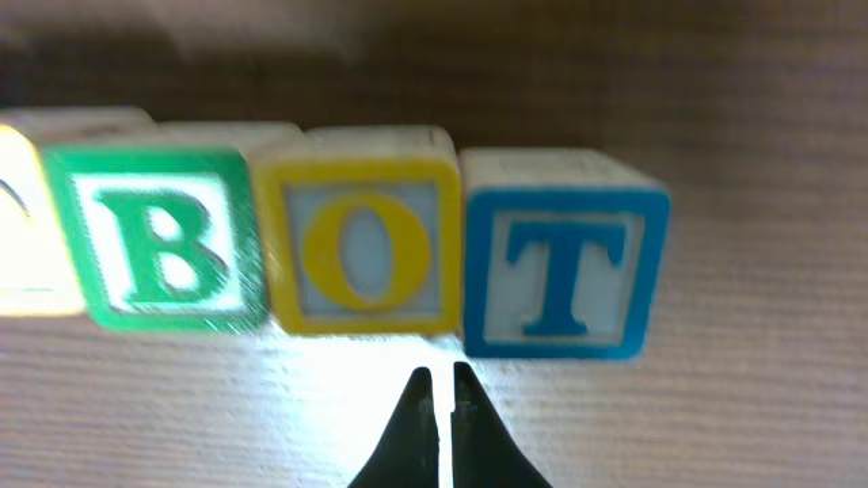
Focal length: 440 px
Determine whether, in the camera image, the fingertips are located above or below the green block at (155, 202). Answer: The fingertips appear below the green block at (155, 202) in the camera image.
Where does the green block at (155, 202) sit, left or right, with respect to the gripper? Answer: Left, I think.
